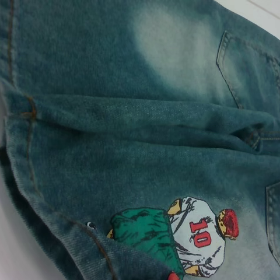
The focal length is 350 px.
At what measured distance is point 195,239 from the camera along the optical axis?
0.890 ft

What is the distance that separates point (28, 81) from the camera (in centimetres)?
21.4

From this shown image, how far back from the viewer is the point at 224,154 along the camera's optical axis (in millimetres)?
294

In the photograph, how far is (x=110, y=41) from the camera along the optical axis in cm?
28.4

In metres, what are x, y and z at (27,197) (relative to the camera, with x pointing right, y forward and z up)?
(-0.059, 0.183, -0.030)

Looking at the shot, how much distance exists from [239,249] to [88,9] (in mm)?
232

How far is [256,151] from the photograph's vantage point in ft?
1.077

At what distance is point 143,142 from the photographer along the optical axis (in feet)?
0.826

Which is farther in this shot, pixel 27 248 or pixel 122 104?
pixel 122 104

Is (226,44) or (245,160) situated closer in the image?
(245,160)

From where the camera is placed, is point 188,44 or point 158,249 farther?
point 188,44

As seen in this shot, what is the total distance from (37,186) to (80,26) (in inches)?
5.22

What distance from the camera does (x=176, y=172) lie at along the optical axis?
27.0 cm

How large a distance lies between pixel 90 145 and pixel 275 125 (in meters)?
0.215

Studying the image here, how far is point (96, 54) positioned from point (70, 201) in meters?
0.118

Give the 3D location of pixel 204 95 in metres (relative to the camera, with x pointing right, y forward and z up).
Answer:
(0.062, 0.349, 0.043)

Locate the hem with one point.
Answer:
(24, 157)

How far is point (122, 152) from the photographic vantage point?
9.31 inches
